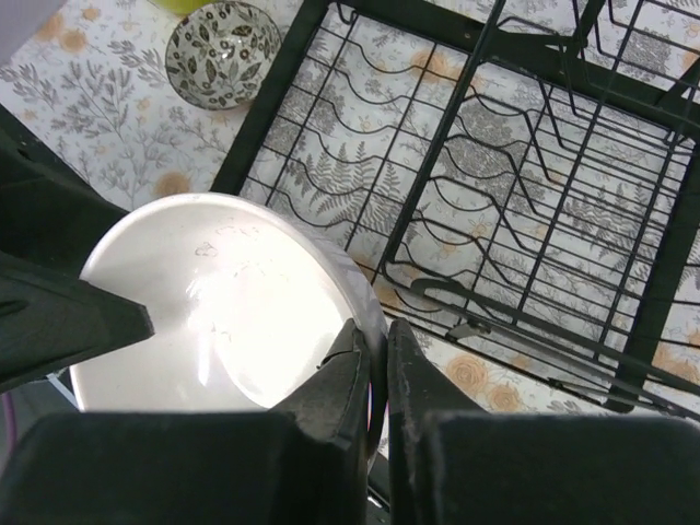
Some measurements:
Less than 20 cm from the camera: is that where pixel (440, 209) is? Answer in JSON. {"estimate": false}
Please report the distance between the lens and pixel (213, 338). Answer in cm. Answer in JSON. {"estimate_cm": 18.2}
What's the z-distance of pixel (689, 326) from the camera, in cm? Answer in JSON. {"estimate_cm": 43.0}
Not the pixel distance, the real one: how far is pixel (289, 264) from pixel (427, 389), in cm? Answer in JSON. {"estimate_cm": 8.8}
